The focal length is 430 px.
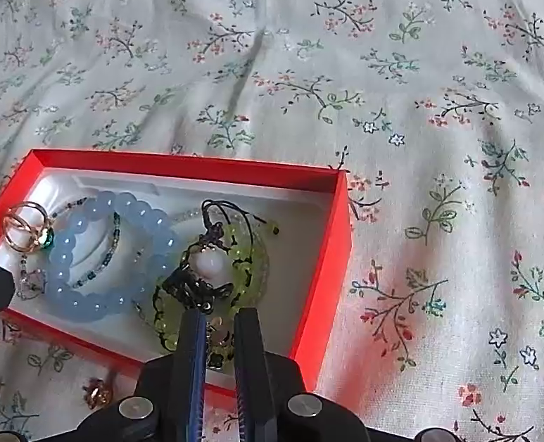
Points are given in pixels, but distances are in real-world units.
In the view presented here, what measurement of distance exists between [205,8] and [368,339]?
1.062 ft

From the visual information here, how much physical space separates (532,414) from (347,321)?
0.100 meters

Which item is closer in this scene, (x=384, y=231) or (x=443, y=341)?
(x=443, y=341)

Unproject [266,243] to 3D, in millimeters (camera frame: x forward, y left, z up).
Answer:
(176, 2, -9)

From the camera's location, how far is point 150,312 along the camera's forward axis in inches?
6.64

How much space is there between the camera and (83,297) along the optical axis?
0.173 metres

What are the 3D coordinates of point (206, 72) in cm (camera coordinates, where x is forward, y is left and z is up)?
(34.1, 5.3, 12.3)

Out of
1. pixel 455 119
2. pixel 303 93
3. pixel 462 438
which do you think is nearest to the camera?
pixel 462 438

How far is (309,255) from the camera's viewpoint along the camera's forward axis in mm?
165

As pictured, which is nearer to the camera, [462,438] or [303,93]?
[462,438]

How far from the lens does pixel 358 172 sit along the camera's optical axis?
238 mm

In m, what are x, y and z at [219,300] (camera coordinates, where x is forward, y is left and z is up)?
(0.160, 0.020, -0.030)

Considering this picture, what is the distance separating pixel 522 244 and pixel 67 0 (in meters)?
0.493

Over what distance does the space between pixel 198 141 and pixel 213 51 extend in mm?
135

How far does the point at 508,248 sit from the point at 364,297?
80mm

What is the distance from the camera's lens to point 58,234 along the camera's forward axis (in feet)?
0.661

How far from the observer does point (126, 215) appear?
7.75 inches

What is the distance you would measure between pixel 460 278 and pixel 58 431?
0.210 metres

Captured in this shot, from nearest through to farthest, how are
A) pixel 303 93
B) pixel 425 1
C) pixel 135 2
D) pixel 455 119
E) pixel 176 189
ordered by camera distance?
pixel 176 189 < pixel 455 119 < pixel 303 93 < pixel 425 1 < pixel 135 2

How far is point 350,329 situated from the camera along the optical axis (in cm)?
19.1

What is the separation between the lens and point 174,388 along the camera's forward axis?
8.4 centimetres

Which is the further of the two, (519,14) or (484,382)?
(519,14)

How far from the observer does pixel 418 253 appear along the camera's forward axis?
20.4cm
